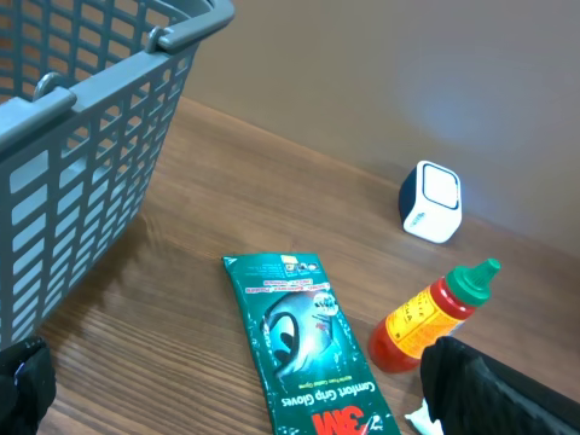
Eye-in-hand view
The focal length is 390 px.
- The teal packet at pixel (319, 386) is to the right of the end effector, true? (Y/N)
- Y
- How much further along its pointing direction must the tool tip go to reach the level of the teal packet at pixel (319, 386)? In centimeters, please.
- Approximately 21.5 centimeters
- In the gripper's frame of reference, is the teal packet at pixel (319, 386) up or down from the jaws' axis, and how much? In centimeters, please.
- 26.0 centimeters down
